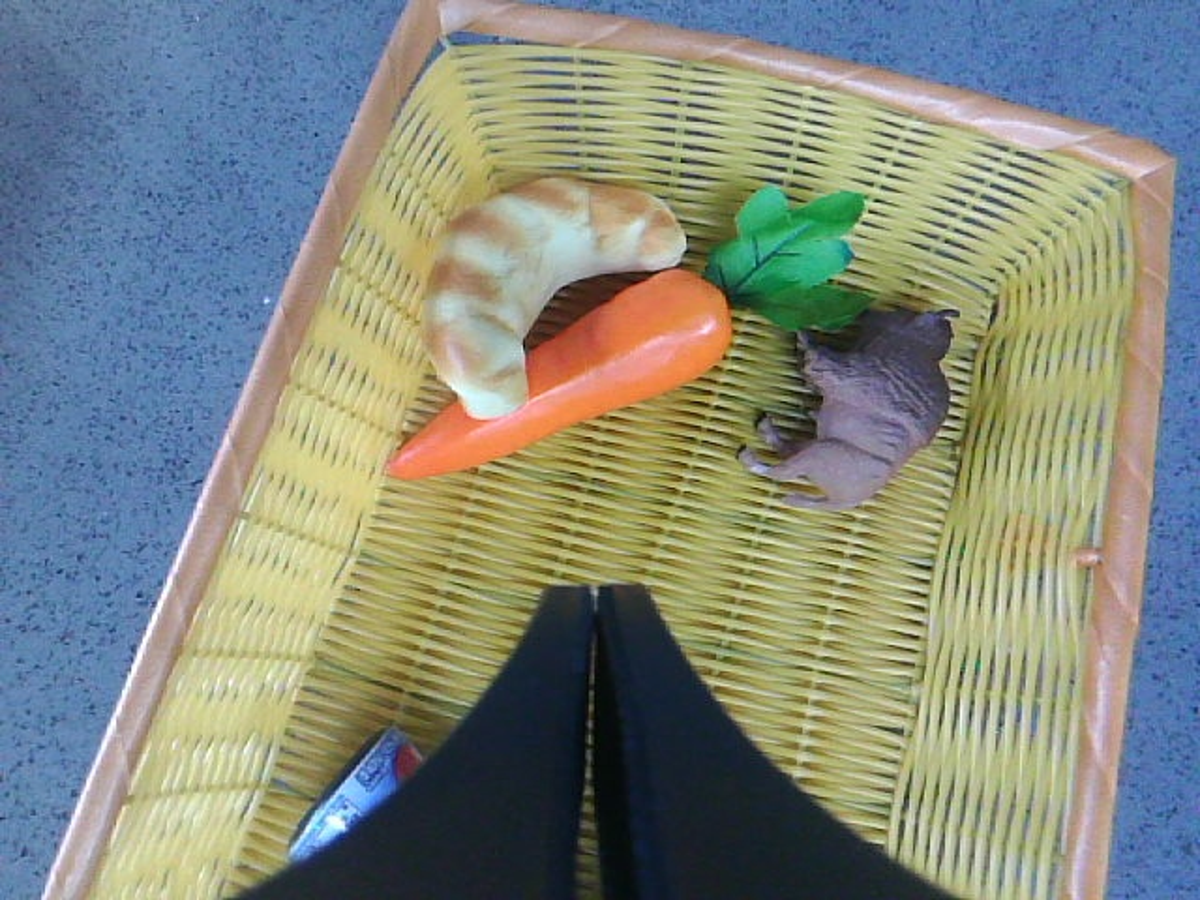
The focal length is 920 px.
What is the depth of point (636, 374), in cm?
33.7
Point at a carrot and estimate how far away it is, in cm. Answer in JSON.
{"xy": [664, 329], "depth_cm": 33.5}
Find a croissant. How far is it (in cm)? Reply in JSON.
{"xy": [544, 235], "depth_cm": 34.0}
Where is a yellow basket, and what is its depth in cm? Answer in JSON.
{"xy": [919, 647], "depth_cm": 34.4}
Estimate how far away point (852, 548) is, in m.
0.353
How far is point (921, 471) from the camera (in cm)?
36.1
